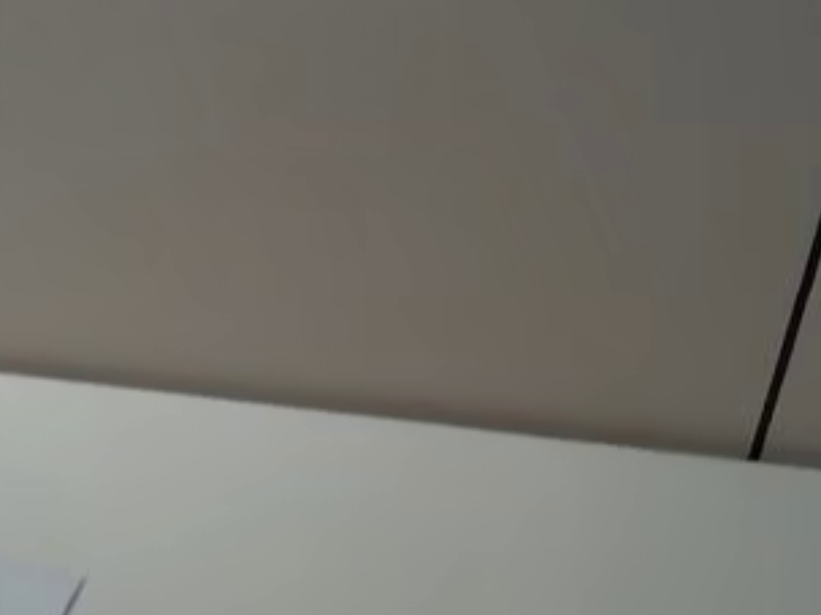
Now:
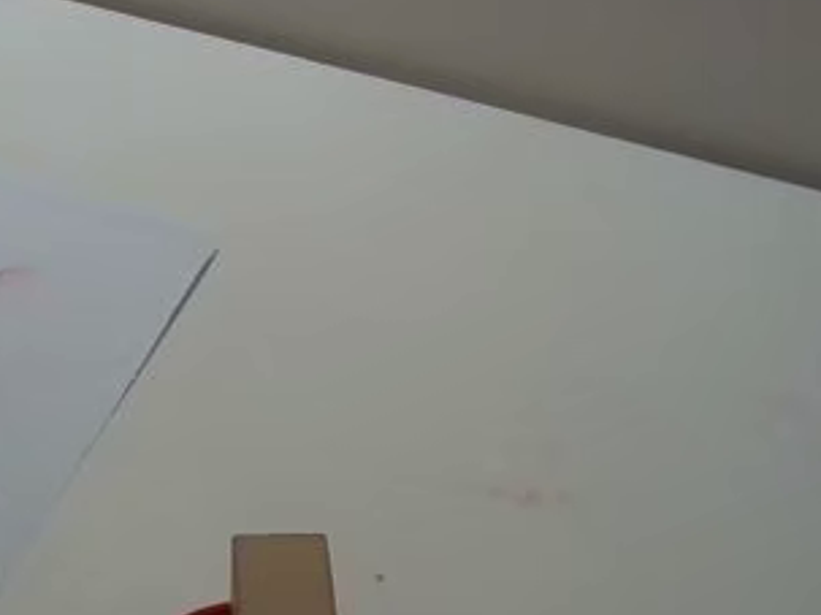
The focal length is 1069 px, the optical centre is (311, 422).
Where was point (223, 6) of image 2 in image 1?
[82, 355]
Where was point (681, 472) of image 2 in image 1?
out of view
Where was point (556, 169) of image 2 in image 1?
[361, 469]
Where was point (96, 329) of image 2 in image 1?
out of view
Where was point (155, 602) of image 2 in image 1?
out of view
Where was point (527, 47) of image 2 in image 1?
[335, 360]
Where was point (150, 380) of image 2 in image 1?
out of view
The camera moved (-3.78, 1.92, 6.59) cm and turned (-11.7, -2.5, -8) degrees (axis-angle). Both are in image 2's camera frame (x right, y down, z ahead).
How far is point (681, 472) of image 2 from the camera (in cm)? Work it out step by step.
Same point in image 1: out of view, so can't triangulate
Depth by eye ~ 27.9 cm
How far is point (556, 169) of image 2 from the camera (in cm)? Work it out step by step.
Same point in image 1: (361, 469)
Lens distortion: small
With the camera's turn undone = (361, 469) rotated by (11.7, 2.5, 8) degrees = (417, 260)
Shift in x = 417 - 556 = -139 px
Pixels from centre = 417 - 311 = 106 px
Depth = (focal length * move right - pixels from centre * move ahead) / shift = (1069 * (-3.78) - 106 * 6.59) / (-139) = (-4040.82 - 698.54) / (-139) = -4739.36 / (-139) = 34.1 cm
